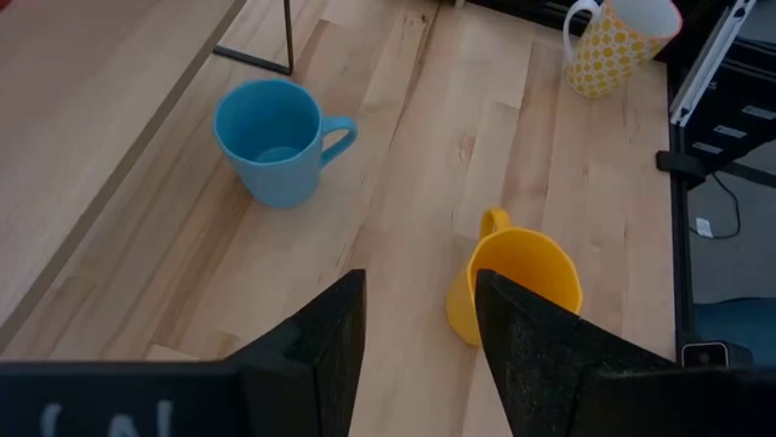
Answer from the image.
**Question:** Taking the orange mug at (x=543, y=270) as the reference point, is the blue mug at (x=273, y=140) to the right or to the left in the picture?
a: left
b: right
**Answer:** a: left

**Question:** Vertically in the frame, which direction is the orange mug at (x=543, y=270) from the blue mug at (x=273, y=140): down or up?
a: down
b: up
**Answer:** a: down

